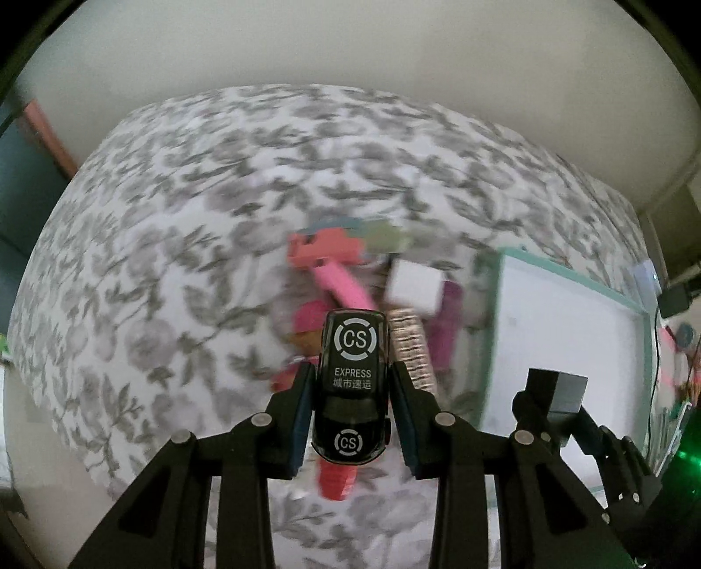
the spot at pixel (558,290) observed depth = 23.2 cm
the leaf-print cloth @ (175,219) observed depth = 26.4 cm
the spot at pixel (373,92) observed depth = 34.8 cm
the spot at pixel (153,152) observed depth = 32.0 cm
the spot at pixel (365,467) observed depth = 18.8 cm
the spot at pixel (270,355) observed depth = 21.7 cm
